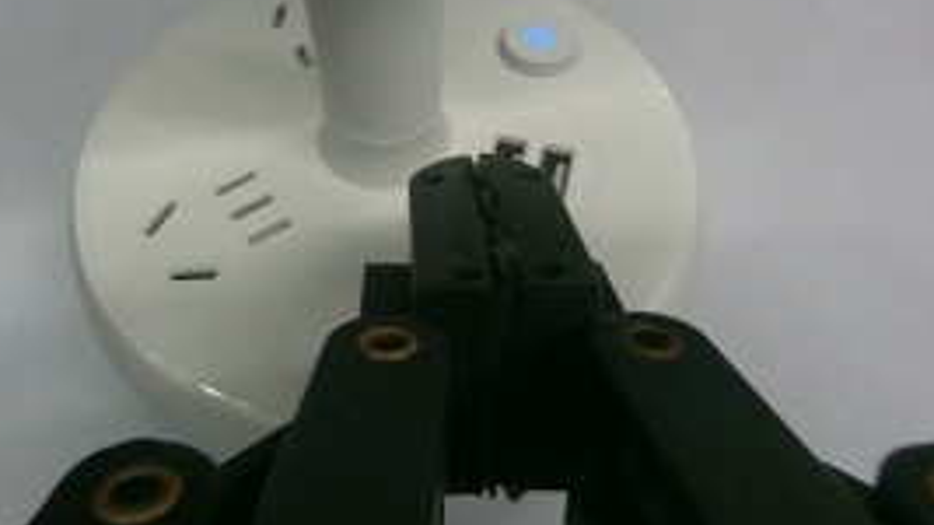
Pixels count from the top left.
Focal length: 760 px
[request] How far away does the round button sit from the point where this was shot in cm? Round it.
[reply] around 16 centimeters
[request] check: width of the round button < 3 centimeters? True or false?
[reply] true
